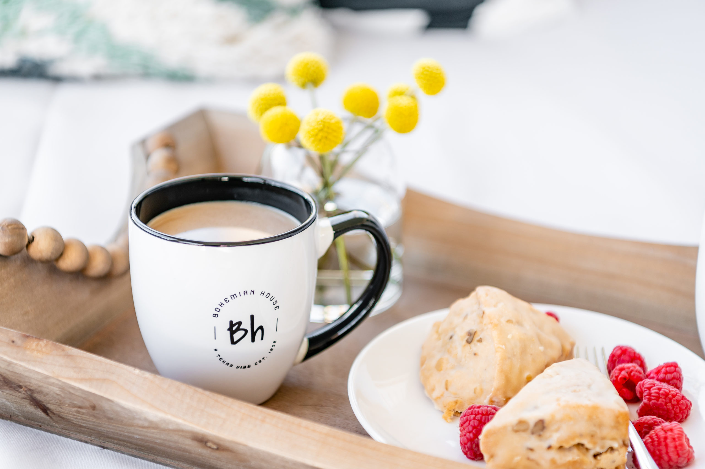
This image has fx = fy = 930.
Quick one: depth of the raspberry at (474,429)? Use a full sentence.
The raspberry at (474,429) lies at roughly 0.427 metres from the camera.
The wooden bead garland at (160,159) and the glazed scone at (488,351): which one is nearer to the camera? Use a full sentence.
Comparing the wooden bead garland at (160,159) and the glazed scone at (488,351), the smaller distance from the camera belongs to the glazed scone.
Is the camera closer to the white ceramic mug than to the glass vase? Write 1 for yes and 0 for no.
1
